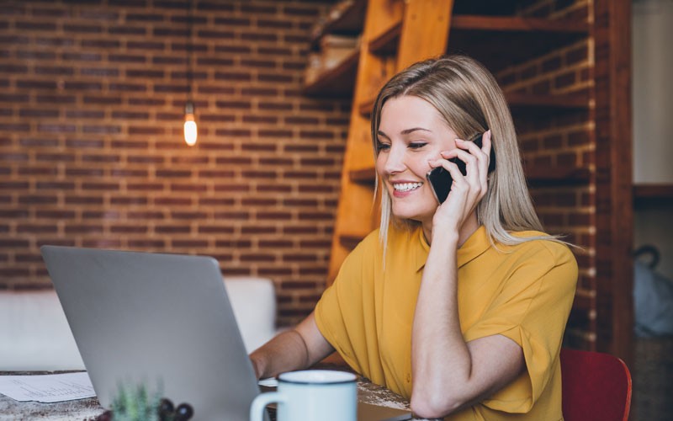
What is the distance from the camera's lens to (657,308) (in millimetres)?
2736

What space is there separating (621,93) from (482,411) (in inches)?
65.9

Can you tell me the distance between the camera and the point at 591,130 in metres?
2.70

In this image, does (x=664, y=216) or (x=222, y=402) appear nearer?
(x=222, y=402)

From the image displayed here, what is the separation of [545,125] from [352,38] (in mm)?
1366

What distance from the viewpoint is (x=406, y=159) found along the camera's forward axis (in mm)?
1498

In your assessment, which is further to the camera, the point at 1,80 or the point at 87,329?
the point at 1,80

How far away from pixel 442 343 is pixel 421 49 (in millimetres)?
1354

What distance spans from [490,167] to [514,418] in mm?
506

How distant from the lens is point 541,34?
2.69 meters

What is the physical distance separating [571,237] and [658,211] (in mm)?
568

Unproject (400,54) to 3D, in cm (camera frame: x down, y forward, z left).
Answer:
(-51, 233, -21)

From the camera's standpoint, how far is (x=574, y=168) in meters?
2.69

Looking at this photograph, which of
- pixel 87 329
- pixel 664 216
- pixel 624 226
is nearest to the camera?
pixel 87 329

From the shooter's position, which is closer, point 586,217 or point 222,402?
point 222,402

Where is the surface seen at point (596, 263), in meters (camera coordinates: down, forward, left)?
(0.20, 2.70, -0.98)

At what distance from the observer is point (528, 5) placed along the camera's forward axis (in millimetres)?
3148

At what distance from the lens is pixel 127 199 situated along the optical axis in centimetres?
413

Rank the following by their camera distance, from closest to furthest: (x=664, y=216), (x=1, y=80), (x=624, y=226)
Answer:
(x=624, y=226) < (x=664, y=216) < (x=1, y=80)

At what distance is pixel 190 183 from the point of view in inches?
164

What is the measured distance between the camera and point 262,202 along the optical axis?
14.0ft

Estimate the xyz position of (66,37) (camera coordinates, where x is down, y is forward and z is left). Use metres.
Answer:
(-0.98, 4.07, 1.54)

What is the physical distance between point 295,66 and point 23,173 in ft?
5.51
